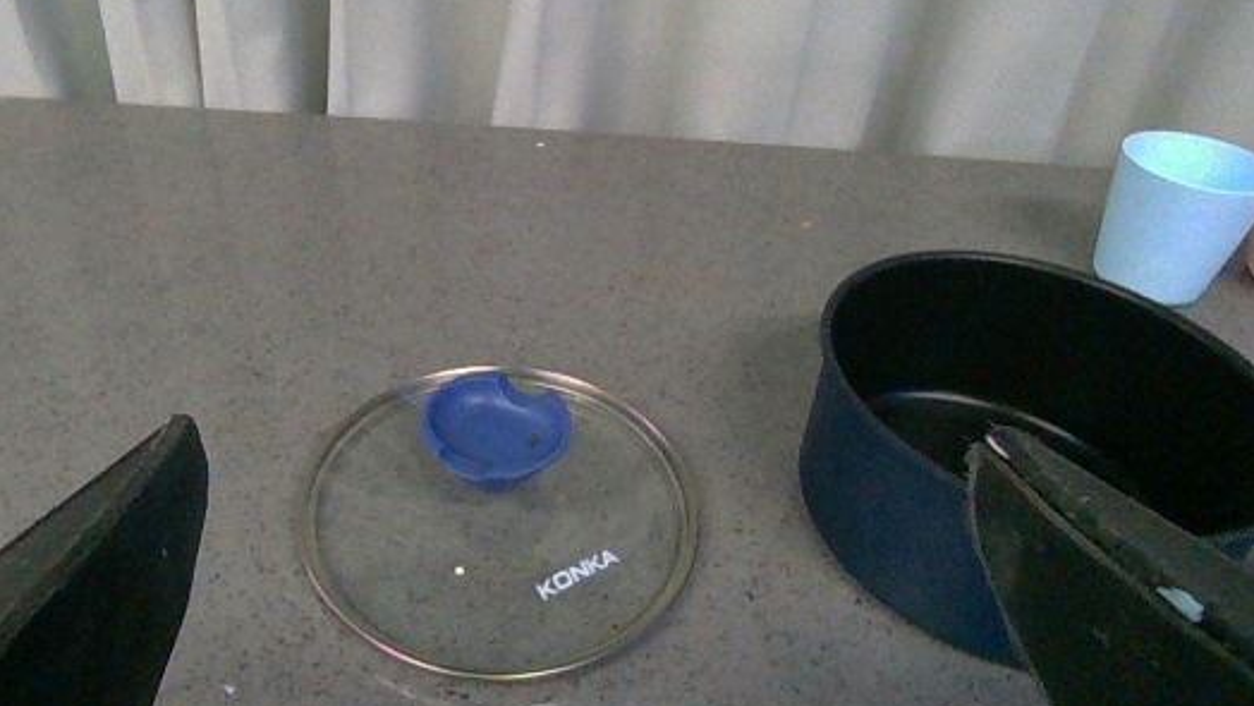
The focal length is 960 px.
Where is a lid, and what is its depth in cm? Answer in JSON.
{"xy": [501, 527], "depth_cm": 40.1}
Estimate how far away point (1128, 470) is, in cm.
42.1
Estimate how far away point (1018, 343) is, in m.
0.45
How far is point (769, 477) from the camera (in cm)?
43.0
